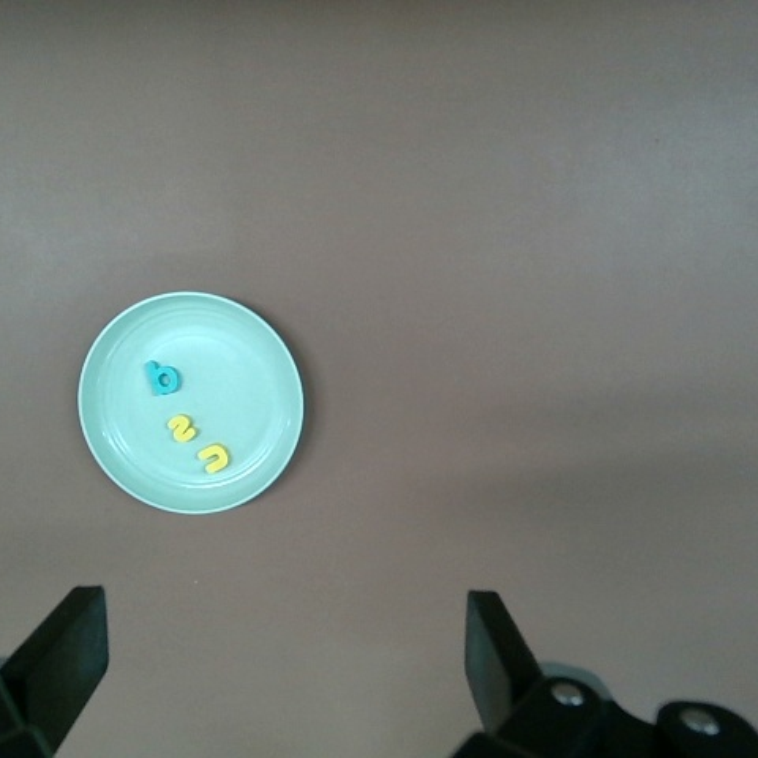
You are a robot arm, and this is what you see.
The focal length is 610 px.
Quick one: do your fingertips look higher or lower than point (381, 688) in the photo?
Higher.
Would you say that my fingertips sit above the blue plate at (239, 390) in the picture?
No.
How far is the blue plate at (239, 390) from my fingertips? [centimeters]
40.1 centimeters.
